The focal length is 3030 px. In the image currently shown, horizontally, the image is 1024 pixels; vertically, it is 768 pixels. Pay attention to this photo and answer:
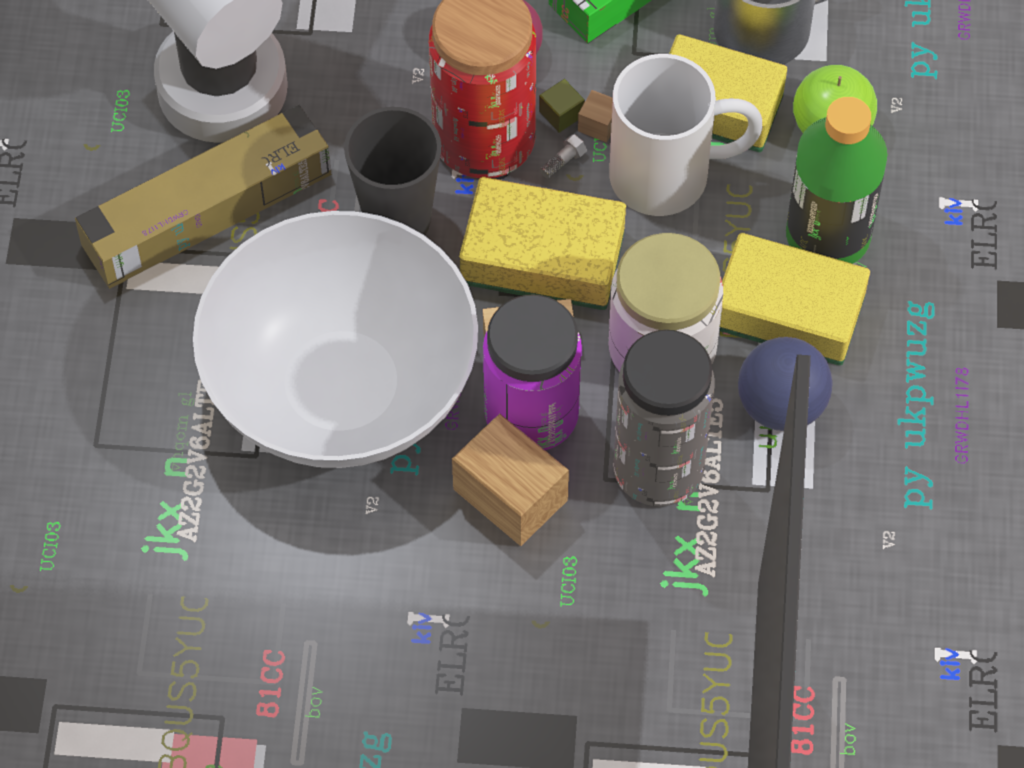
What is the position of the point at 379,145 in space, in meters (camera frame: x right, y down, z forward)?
(-0.095, -0.171, 2.169)

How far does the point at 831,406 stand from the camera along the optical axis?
7.021 ft

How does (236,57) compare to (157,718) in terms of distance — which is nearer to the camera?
(157,718)

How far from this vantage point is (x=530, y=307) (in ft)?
6.703

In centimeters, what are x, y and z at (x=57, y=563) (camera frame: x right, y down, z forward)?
(-31.2, 12.3, 208.4)

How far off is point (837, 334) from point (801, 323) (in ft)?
0.086

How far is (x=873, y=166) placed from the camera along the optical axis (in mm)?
2096

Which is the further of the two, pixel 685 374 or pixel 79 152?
pixel 79 152

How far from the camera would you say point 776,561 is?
1.766 meters

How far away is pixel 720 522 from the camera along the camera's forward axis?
2.098 m

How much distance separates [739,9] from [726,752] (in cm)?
55.8

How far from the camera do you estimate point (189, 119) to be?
7.284 ft

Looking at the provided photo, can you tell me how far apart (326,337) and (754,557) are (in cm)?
34.4

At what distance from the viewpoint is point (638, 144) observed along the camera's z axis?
213.8 cm

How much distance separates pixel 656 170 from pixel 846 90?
0.157 m

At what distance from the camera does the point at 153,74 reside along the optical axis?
2273 mm
